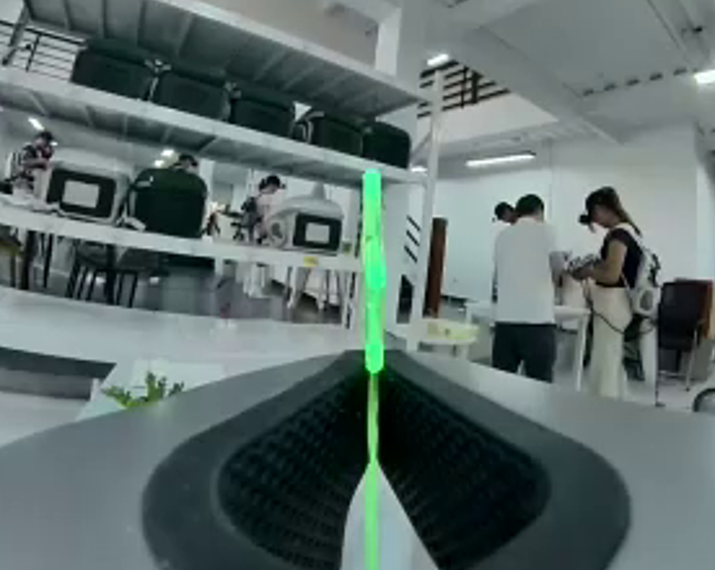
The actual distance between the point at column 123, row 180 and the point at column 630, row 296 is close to 8.8 feet.
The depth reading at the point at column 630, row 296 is 7.0 feet.
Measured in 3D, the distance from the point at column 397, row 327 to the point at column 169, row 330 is 4.0 feet.
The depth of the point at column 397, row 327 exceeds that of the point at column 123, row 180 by 3.3 feet.
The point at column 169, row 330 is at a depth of 5.2 feet.
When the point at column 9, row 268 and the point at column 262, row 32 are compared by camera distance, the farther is the point at column 9, row 268.
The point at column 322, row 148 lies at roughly 4.9 feet from the camera.
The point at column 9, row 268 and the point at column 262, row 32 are 9.4 feet apart.
